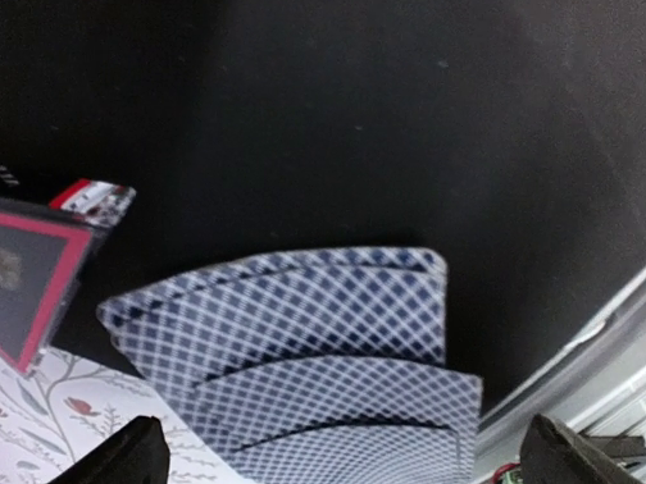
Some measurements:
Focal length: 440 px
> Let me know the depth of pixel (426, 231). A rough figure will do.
Looks like 0.07 m.
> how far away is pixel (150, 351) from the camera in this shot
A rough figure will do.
Its depth is about 0.08 m.
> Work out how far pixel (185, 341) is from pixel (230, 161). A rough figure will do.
It comes to 0.04 m.
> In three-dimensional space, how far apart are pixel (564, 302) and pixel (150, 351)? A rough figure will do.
0.09 m
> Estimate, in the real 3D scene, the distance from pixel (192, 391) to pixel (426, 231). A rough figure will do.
Just about 0.06 m.
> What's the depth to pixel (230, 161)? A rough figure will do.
Looks like 0.06 m.
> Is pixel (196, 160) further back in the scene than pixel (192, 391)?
No
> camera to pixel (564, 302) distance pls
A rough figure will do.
0.08 m, roughly.
